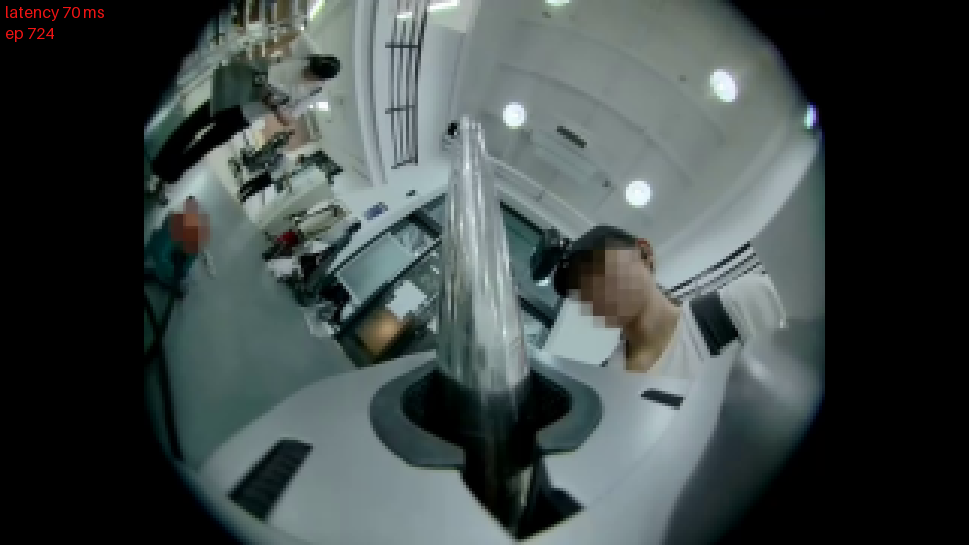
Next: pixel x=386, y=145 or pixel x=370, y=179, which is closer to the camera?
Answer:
pixel x=386, y=145
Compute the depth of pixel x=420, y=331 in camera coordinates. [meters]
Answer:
2.28 m
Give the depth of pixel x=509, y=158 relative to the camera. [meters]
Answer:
3.83 m
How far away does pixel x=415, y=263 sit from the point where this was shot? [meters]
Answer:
2.78 m
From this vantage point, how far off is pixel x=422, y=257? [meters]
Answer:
2.85 m
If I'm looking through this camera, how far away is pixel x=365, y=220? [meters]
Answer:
2.57 m
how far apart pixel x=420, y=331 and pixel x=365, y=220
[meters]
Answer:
2.25 m
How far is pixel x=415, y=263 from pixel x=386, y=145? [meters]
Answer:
2.56 m
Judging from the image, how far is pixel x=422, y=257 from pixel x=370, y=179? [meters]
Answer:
2.33 m
